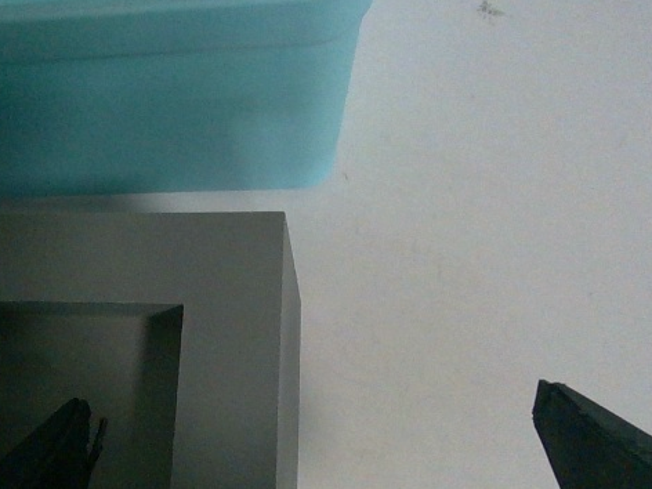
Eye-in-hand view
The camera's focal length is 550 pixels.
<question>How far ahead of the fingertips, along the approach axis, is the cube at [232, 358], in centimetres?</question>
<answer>about 1 centimetre</answer>
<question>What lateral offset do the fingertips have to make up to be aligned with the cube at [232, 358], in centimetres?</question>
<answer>1 centimetre to the left</answer>
